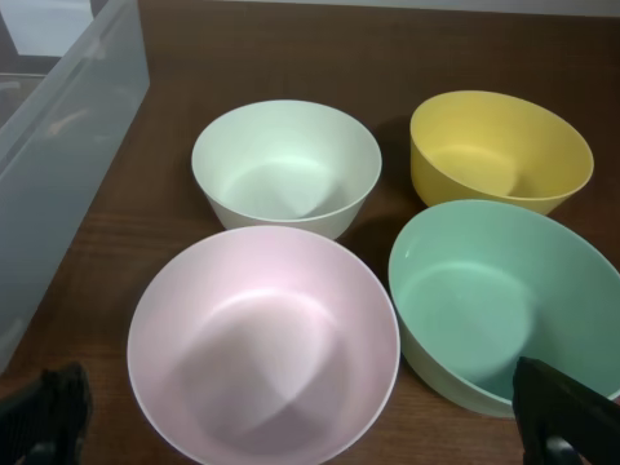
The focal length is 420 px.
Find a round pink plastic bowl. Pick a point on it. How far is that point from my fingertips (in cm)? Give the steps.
Where the fingertips would meet: pixel (291, 384), depth ≈ 9.5 cm
Round pink plastic bowl: pixel (264, 342), depth ≈ 22.7 cm
Forward = object depth - fingertip depth = 22.7 - 9.5 = 13.2 cm
Right of the fingertips ≈ -1.5 cm
Down from the fingertips ≈ 2.6 cm
Distance = √(forward² + right² + down²) = √(13.2² + (-1.5)² + 2.6²) = 13.5 cm
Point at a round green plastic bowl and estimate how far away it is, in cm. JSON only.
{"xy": [508, 304], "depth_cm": 25.0}
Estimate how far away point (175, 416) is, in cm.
19.0
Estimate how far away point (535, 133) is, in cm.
31.1
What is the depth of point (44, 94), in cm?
21.3
